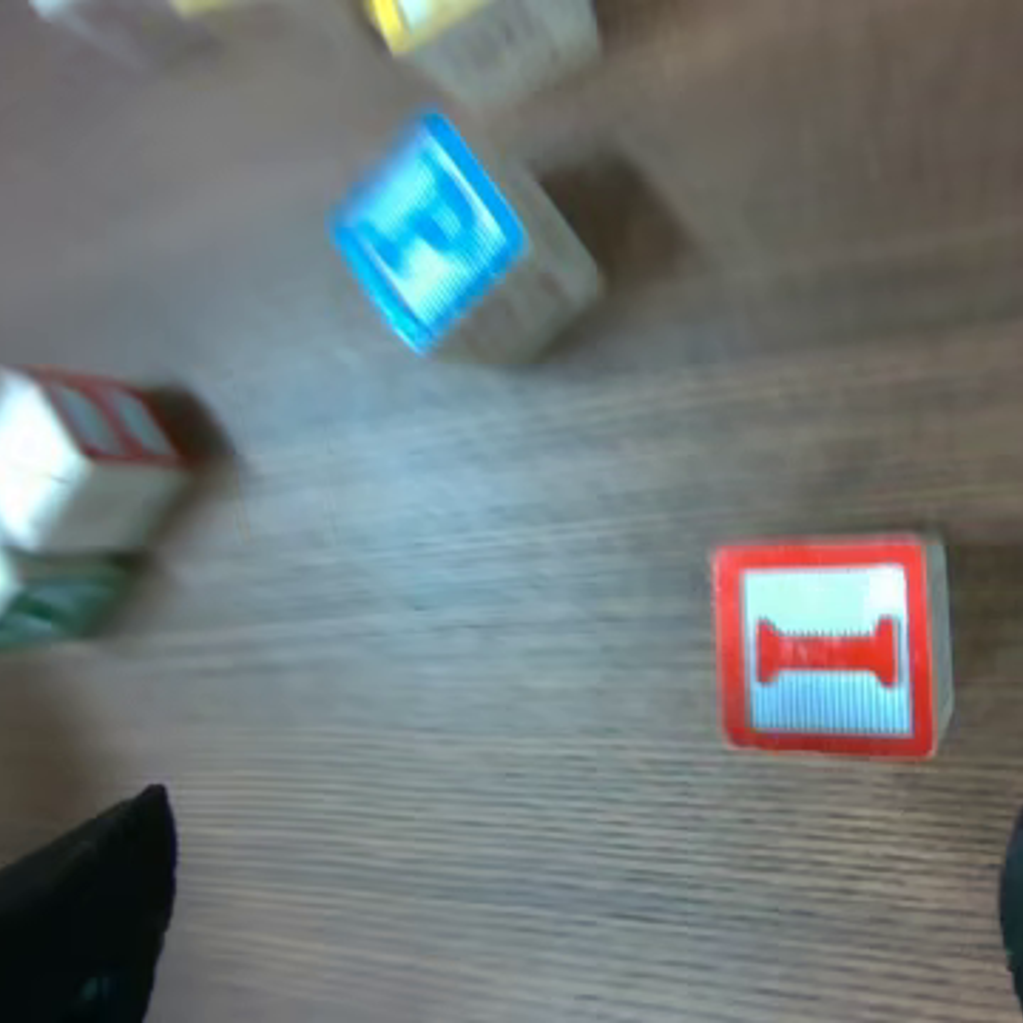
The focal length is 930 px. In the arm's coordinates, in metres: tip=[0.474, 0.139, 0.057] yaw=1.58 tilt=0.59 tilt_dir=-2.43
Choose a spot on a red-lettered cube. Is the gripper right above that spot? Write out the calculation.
Red-lettered cube: at (69, 464)
Going straight down, the gripper lands at: (705, 753)
Gap right in the image ≈ -0.144 m
Gap up in the image ≈ 0.046 m
Image right, in the arm's axes = (cos(yaw), sin(yaw)) = (cos(1.58), sin(1.58)) = (-0.009, 1.000)
Image up, in the arm's axes = (-sin(yaw), cos(yaw)) = (-1.000, -0.009)
Move = gap right · image right + gap up · image up = -0.144 · (-0.009, 1.000) + 0.046 · (-1.000, -0.009) = (-0.045, -0.144) m
Target = tip + move = (0.474, 0.139) + (-0.045, -0.144) = (0.429, -0.005) m
Length of the move = √((-0.045)² + (-0.144)²) = 0.151 m
Lined up (within 0.02 m)? 0.151 ≥ 0.02, so no
